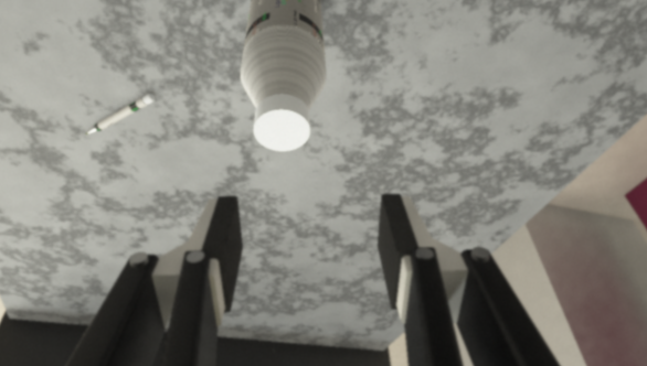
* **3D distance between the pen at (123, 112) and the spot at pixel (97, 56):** 5.8 cm
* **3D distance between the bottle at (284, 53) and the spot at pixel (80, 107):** 27.3 cm
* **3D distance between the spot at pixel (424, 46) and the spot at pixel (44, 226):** 50.9 cm
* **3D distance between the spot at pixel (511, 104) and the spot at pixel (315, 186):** 22.8 cm
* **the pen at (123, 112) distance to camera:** 41.1 cm
